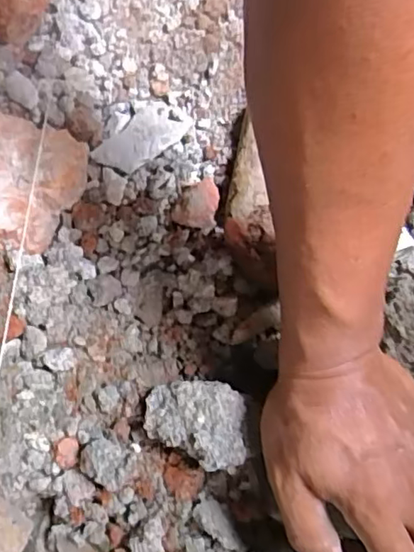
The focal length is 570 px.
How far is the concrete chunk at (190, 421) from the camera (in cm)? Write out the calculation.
Edges: (142, 426), (246, 426)
Real size ≈ 6.2 cm
Size in the image = 246 - 142 = 104 px
Distance = focal length * real size / size in the image = 570 * 6.2 / 104 = 34.0 cm
